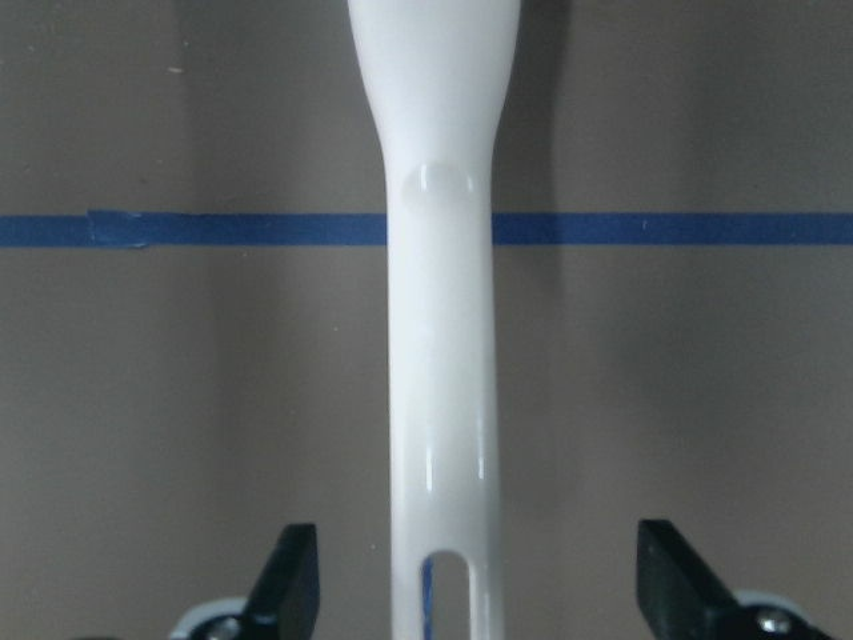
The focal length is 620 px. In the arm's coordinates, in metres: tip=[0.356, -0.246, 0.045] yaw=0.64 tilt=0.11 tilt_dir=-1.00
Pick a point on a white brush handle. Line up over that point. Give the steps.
White brush handle: at (433, 56)
Where the gripper would land: (476, 547)
Offset right in the picture: about -0.008 m
Offset up in the picture: about 0.120 m
Picture right, in the arm's axes = (cos(yaw), sin(yaw)) = (cos(0.64), sin(0.64)) = (0.802, 0.597)
Picture up, in the arm's axes = (-sin(yaw), cos(yaw)) = (-0.597, 0.802)
Move = offset right * picture right + offset up * picture up = -0.008 * (0.802, 0.597) + 0.120 * (-0.597, 0.802) = (-0.078, 0.091) m
New position = tip + move = (0.356, -0.246) + (-0.078, 0.091) = (0.278, -0.155) m
Length of the move = sqrt((-0.078)^2 + 0.091^2) = 0.120 m
Lined up already (within 0.02 m)? 0.120 >= 0.02, so no
